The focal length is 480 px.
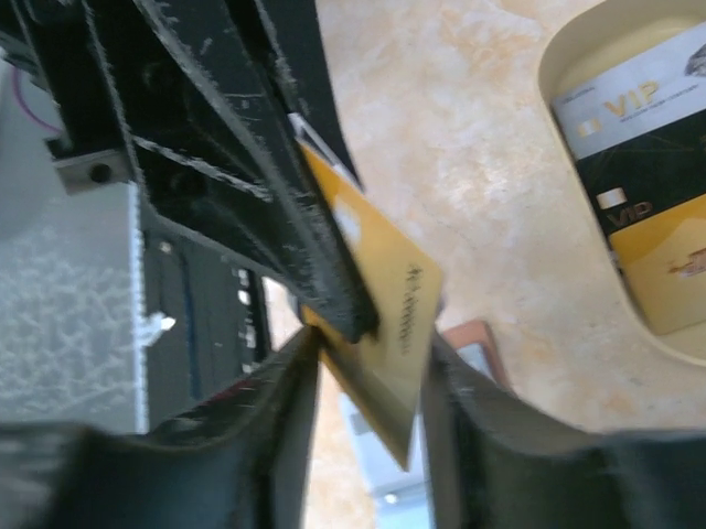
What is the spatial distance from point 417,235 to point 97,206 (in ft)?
1.165

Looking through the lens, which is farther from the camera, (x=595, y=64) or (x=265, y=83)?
(x=595, y=64)

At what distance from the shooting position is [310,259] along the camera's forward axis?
0.341 feet

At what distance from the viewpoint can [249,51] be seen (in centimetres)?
10.9

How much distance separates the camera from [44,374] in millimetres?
478

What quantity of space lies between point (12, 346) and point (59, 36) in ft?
1.666

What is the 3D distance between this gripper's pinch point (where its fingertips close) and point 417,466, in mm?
154

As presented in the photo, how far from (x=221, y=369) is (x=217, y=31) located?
0.309m

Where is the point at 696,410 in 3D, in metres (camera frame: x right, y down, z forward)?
(0.163, 0.069, 0.214)

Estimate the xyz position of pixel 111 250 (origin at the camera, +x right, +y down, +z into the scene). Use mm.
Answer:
(-228, -13, 466)

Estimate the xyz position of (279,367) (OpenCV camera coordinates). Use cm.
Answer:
(-1.6, 2.2, 10.5)

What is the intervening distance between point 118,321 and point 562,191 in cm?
38.3

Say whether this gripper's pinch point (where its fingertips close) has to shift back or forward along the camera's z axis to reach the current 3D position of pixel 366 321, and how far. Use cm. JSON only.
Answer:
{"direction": "back", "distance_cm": 4.4}

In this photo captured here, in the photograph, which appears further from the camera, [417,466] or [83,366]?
[83,366]

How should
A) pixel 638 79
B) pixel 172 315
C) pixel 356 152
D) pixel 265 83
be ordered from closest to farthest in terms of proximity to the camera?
pixel 265 83 < pixel 638 79 < pixel 356 152 < pixel 172 315

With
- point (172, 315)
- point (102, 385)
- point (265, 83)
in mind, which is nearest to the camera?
point (265, 83)

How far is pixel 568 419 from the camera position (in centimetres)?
24.2

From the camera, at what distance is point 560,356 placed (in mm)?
250

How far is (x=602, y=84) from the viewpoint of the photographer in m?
0.257

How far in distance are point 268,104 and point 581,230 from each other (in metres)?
0.214

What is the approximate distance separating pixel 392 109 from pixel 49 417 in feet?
1.378

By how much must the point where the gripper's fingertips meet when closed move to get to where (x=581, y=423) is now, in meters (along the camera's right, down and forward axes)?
(0.113, 0.061, 0.089)

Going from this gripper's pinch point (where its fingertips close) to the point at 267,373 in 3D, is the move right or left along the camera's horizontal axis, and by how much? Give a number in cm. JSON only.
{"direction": "left", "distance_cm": 2.3}

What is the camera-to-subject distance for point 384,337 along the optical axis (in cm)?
10.6

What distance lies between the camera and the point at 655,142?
23.5 centimetres

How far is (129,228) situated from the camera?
46.1 centimetres

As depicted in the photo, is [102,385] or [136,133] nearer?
[136,133]
